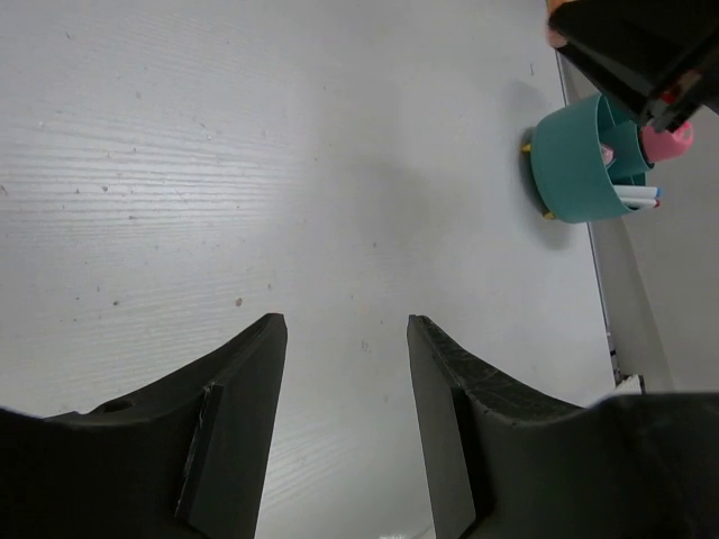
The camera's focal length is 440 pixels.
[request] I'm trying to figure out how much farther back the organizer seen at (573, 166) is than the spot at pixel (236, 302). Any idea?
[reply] Approx. 8.4 in
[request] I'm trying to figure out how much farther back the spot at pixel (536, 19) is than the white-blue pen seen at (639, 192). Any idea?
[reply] Approx. 4.9 in
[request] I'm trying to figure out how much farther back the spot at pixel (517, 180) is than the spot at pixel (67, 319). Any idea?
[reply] Approx. 12.4 in
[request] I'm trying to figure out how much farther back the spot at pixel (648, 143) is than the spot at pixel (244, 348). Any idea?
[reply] Approx. 14.4 in
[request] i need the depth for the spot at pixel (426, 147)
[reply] Approx. 16.7 in
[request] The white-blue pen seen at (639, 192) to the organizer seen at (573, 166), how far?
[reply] Approx. 3.7 in
